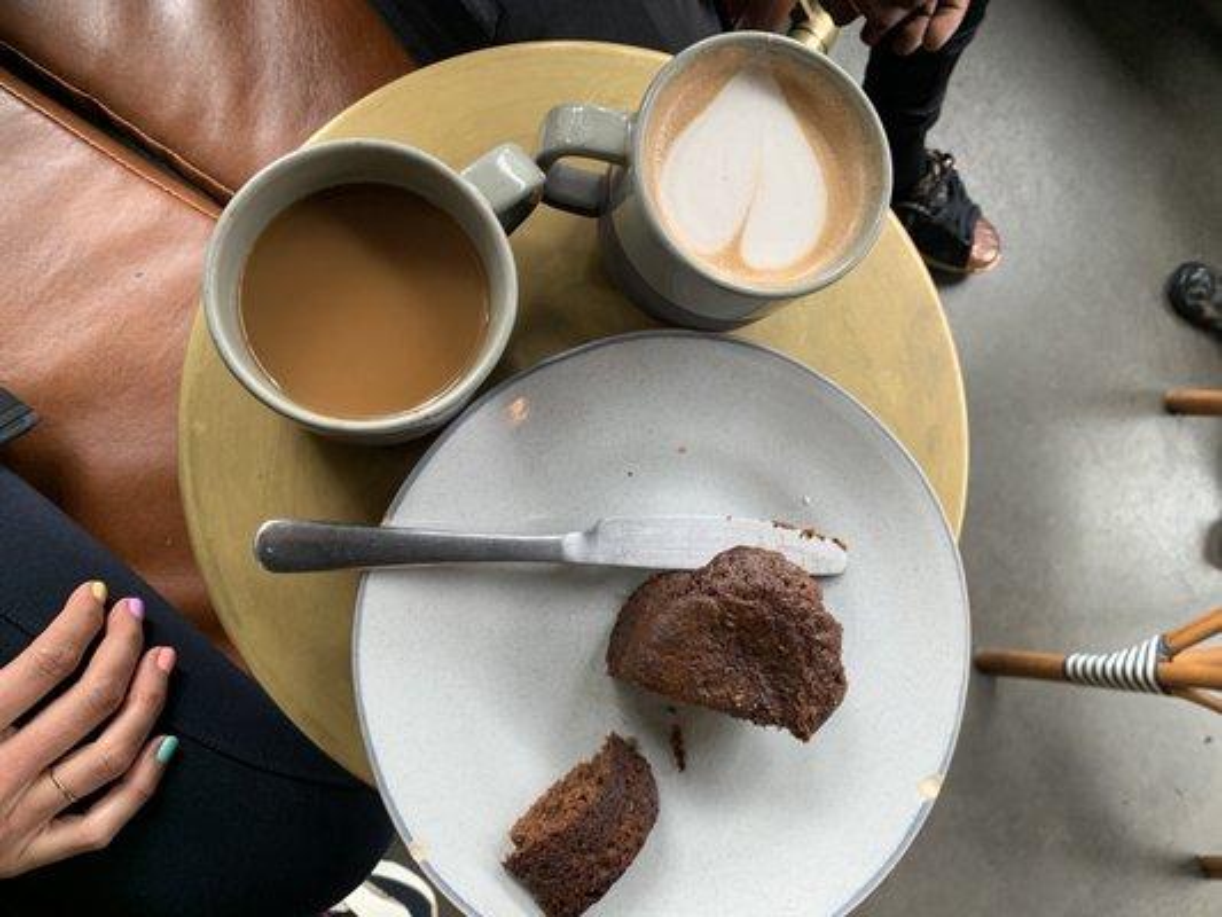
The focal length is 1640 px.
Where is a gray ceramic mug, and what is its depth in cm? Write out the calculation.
Pixel: (643, 221)
Endpoints: (551, 202), (890, 184)
Size in the image = √((890 − 551)² + (202 − 184)²) = 339 px
True size ≈ 11.9 cm
Depth = focal length × true size ÷ size in the image = 1640 × 11.9 ÷ 339 = 57.6 cm
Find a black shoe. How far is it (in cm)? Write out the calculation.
Pixel: (948, 221)
Endpoints: (927, 152), (977, 271)
Size in the image = √((977 − 927)² + (271 − 152)²) = 129 px
True size ≈ 8.4 cm
Depth = focal length × true size ÷ size in the image = 1640 × 8.4 ÷ 129 = 106.8 cm
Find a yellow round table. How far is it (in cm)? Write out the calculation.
Pixel: (558, 317)
Endpoints: (193, 523), (895, 221)
Size in the image = √((895 − 193)² + (523 − 221)²) = 764 px
True size ≈ 30.2 cm
Depth = focal length × true size ÷ size in the image = 1640 × 30.2 ÷ 764 = 64.8 cm
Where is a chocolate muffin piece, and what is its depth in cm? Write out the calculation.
Pixel: (734, 640)
Endpoints: (620, 617), (842, 665)
Size in the image = √((842 − 620)² + (665 − 617)²) = 227 px
True size ≈ 8.3 cm
Depth = focal length × true size ÷ size in the image = 1640 × 8.3 ÷ 227 = 60.0 cm
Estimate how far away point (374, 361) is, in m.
0.573
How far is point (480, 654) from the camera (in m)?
0.597
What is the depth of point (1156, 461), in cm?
113.4
